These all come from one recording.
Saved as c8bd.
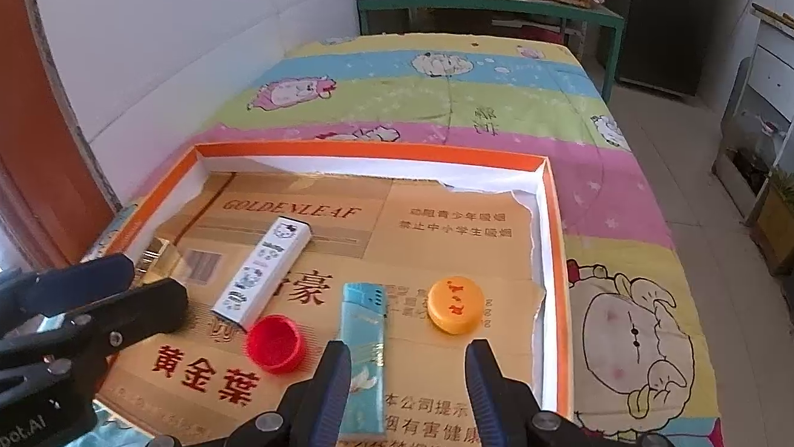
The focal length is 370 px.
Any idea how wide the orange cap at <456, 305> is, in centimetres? About 3.0 centimetres.
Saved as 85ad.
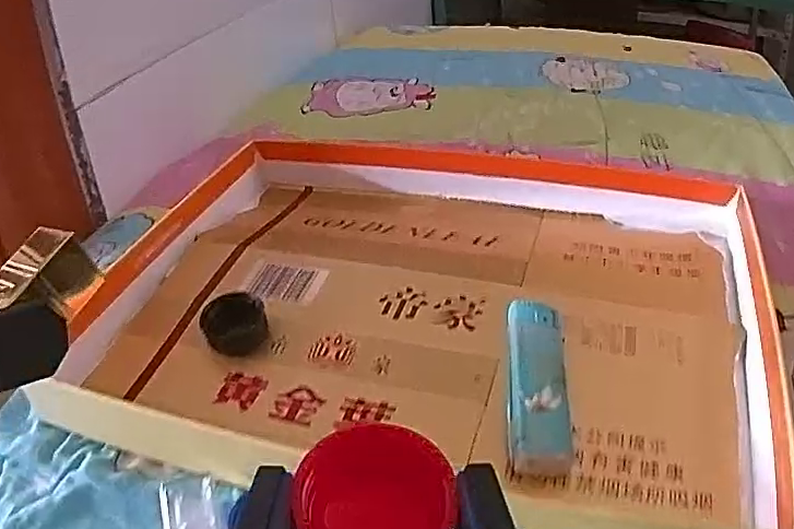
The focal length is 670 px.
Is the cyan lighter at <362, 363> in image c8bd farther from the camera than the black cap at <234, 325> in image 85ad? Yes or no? No.
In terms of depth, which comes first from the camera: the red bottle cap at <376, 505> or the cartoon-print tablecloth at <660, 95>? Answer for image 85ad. The red bottle cap.
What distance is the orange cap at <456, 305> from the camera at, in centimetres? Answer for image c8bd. About 18.6 centimetres.
